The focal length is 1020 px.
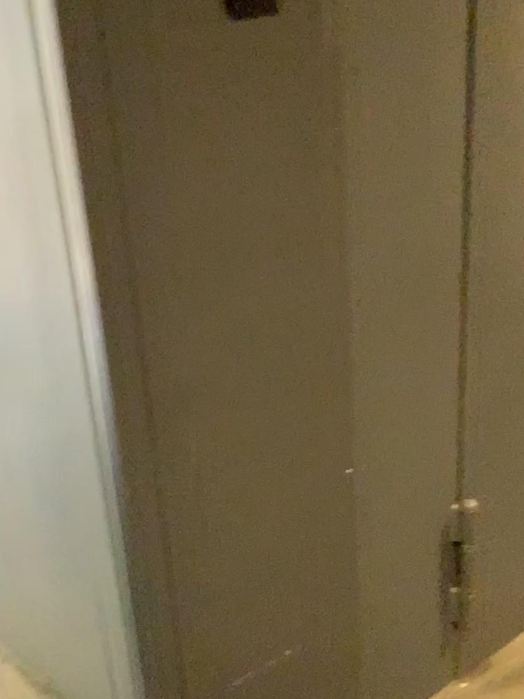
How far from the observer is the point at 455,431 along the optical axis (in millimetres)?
2008

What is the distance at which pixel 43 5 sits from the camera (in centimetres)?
120

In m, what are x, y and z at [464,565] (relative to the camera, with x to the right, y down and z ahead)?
(0.44, 0.46, 2.16)

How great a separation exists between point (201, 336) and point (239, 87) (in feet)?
1.15

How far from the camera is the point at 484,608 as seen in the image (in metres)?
2.24

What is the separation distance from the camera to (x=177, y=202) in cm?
139

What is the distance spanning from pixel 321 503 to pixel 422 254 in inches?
18.7

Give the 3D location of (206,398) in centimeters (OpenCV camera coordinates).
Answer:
(-8, 7, 151)

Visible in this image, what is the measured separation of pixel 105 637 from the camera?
5.91ft

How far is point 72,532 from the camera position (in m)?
1.84

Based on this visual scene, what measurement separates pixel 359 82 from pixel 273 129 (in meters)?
0.20

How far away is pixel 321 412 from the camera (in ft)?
5.62

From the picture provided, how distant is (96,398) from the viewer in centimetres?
140

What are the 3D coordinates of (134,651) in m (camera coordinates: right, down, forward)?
(-0.20, 0.47, 1.55)

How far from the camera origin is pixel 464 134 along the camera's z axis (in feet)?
5.93
